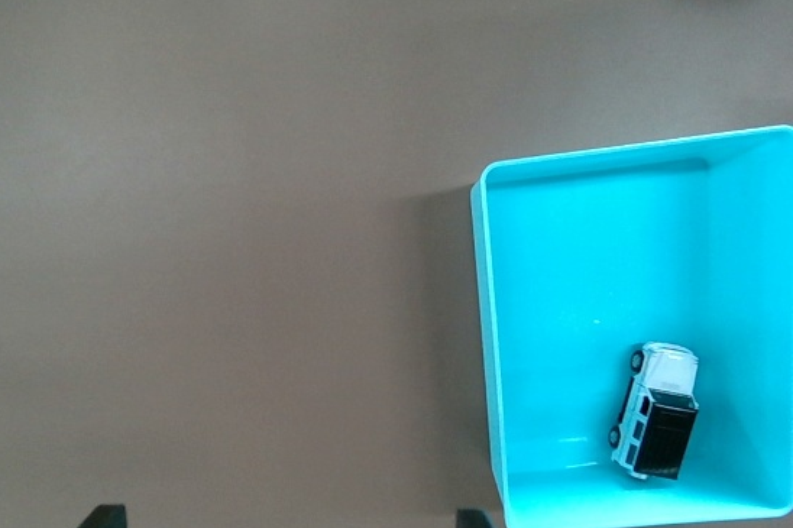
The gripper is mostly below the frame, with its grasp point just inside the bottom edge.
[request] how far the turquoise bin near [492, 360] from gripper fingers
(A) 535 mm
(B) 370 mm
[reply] (B) 370 mm
